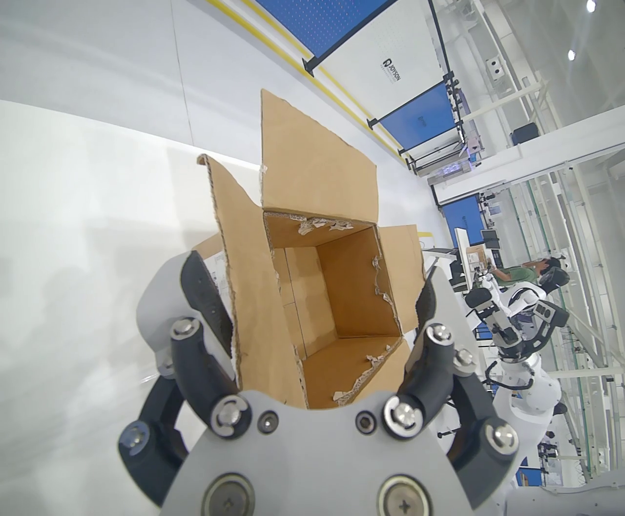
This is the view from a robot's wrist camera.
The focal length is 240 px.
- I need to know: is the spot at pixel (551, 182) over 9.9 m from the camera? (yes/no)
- no
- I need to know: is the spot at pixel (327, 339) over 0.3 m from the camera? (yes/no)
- yes
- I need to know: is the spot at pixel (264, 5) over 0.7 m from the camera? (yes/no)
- yes
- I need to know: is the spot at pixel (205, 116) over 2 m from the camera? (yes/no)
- no
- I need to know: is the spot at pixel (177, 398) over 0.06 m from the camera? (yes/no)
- yes
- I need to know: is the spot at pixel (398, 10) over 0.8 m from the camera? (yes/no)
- yes
